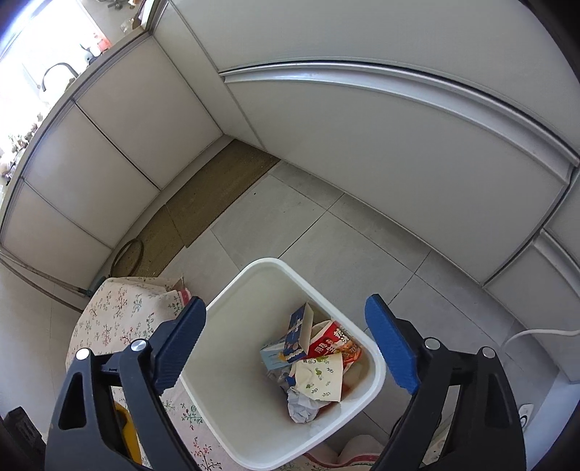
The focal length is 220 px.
1. Can you tell how far the spot at (x=153, y=285) is from the camera?
a: 26 centimeters b: 53 centimeters c: 13 centimeters
b
2. Give me the depth of the spot at (x=144, y=241).
a: 14 centimeters b: 93 centimeters c: 26 centimeters d: 49 centimeters
b
3. What's the straight distance from the spot at (x=153, y=285) over to the spot at (x=436, y=118)?
a: 34 centimeters b: 68 centimeters c: 9 centimeters d: 17 centimeters
b
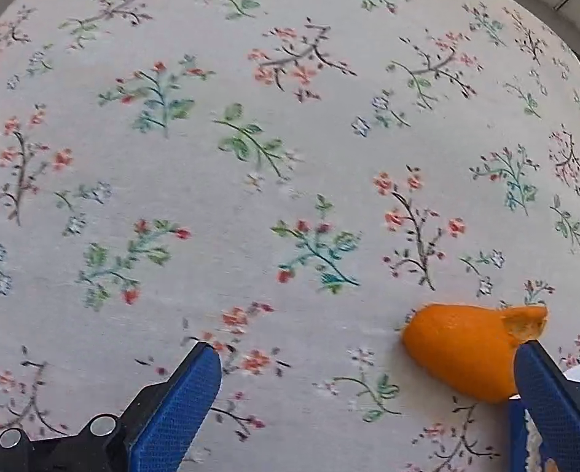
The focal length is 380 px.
4. Can you tell how far the spot at (x=286, y=360) is from the camera?
a: 1 centimeter b: 15 centimeters c: 7 centimeters d: 3 centimeters
b
5. Give me the depth of the spot at (x=476, y=161).
a: 9 centimeters b: 19 centimeters
b
6. What's the straight distance from the spot at (x=356, y=163) over to the spot at (x=89, y=416)?
a: 61 centimeters b: 32 centimeters c: 9 centimeters d: 17 centimeters
d
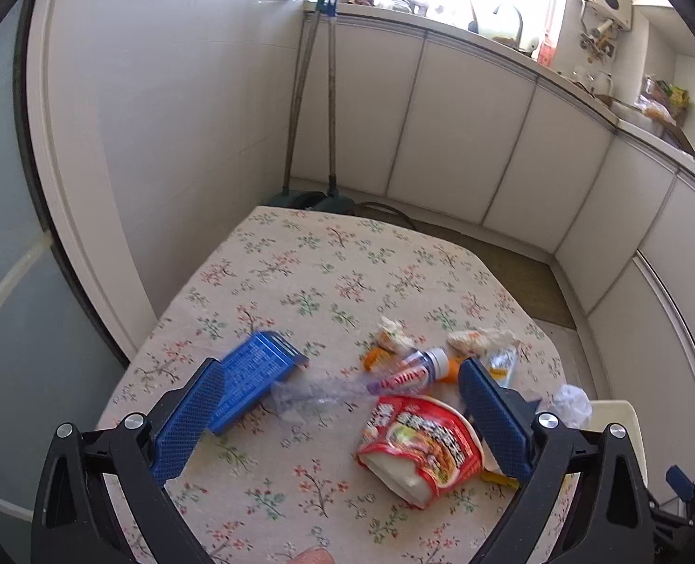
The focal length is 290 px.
7. Can you tell how far the spot at (x=298, y=55) is from the camera?
a: 44 centimeters b: 26 centimeters c: 72 centimeters
c
8. Give me the depth of the spot at (x=524, y=385).
a: 51 centimeters b: 34 centimeters c: 22 centimeters
b
9. What's the straight distance from the spot at (x=306, y=176) over to the spot at (x=201, y=464)?
a: 1050 centimeters b: 485 centimeters c: 104 centimeters d: 224 centimeters
c
